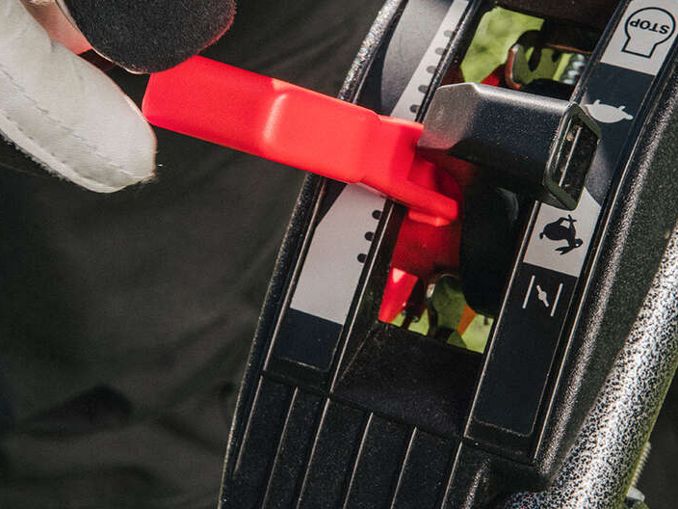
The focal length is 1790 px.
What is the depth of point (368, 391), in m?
0.380
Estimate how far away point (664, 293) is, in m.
0.395
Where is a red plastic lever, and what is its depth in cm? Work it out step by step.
Location: (299, 132)
Endpoints: (149, 78), (453, 186)
Span in the image = sqrt((453 - 149)^2 + (186 - 78)^2) = 323 px
Physical span ≈ 6.3 cm
Distance = focal length * physical span / span in the image = 1790 * 6.3 / 323 = 34.9 cm
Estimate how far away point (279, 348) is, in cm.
38.3
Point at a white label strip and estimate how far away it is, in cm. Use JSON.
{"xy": [361, 204], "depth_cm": 38.4}
